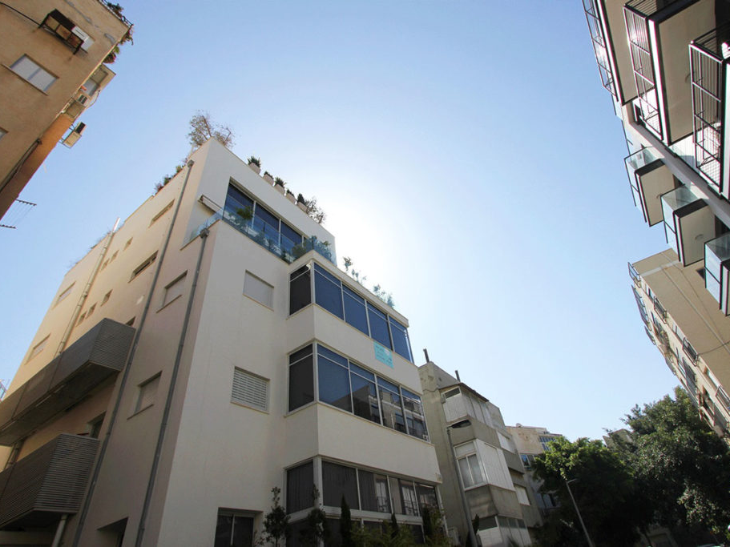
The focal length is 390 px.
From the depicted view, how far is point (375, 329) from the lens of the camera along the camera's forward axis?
16.2 m

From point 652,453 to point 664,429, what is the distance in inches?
91.5

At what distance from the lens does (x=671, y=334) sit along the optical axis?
78.7 feet

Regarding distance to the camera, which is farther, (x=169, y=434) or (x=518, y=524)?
(x=518, y=524)

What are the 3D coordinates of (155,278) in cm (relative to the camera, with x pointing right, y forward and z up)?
(-791, 1505, -18)

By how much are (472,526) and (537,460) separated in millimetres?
24267

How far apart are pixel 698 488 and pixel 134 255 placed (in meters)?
36.8

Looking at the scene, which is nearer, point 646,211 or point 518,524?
point 646,211

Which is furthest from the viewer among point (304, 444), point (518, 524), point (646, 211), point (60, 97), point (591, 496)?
point (591, 496)

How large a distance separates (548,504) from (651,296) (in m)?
30.1

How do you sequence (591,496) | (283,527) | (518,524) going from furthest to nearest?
(591,496) > (518,524) > (283,527)

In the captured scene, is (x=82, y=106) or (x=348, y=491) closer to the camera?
(x=348, y=491)

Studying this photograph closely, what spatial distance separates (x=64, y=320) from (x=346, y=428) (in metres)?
17.0

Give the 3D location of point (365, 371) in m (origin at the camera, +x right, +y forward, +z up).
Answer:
(0.05, 14.03, -3.55)

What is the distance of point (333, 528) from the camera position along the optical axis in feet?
31.4

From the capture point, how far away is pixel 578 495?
31271mm

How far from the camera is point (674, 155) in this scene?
44.2ft

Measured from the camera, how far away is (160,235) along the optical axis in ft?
57.2

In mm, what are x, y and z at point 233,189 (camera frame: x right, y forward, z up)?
(-6187, 18587, 3990)

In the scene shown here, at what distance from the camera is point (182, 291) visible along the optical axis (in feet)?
43.4

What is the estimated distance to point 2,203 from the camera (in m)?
13.7

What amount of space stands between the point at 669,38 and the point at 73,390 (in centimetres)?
2049

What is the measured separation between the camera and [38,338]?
2172 cm
